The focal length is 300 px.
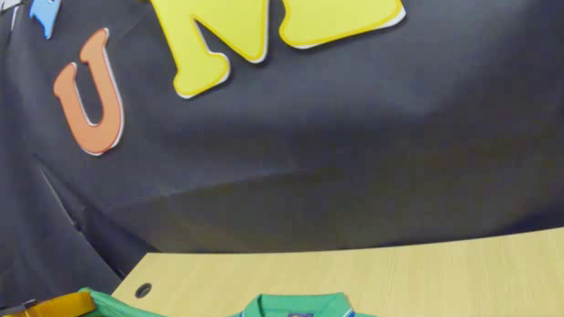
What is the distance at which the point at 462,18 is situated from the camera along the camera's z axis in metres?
0.234

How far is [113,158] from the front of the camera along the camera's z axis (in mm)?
588

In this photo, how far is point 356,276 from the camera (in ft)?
1.292

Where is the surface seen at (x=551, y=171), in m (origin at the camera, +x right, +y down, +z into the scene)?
(0.337, -0.002, 0.257)

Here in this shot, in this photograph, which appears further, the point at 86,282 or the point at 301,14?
the point at 86,282

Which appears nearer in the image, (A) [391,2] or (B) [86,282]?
(A) [391,2]

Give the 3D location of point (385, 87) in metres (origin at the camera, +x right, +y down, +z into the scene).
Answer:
(0.113, -0.095, 0.311)

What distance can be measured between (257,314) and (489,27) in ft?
1.710

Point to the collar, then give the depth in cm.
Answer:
(286,304), 38.7 cm

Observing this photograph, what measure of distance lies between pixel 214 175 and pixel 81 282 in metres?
0.670

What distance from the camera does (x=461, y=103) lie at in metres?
0.279

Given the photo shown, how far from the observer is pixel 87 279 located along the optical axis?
0.699m

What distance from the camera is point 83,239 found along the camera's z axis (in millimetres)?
779

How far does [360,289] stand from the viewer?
0.365 m

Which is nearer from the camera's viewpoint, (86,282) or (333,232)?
(333,232)

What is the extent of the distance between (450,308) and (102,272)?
969 millimetres

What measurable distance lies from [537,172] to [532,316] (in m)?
0.205

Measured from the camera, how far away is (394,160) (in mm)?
350
